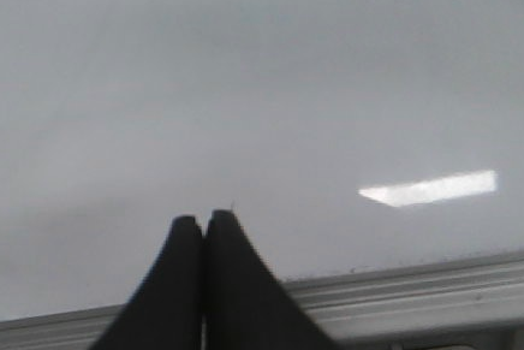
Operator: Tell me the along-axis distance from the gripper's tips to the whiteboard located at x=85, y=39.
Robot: 3.9 inches
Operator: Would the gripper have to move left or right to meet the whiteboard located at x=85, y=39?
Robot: Left
